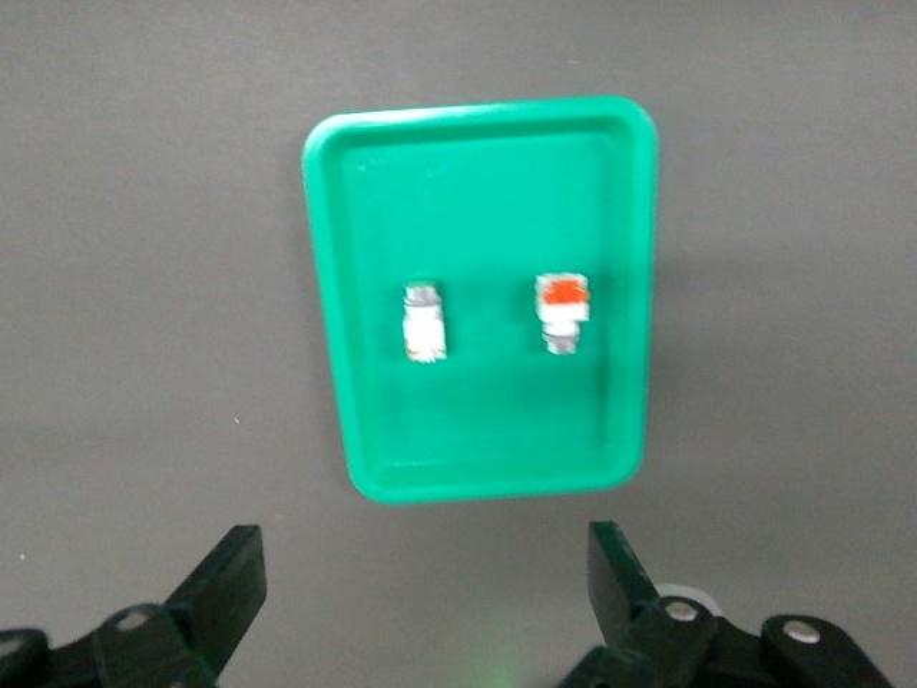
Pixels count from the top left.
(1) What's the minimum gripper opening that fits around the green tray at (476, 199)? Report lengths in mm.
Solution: About 265 millimetres, judging by the image.
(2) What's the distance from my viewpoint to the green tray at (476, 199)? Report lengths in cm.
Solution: It's about 44.9 centimetres away.
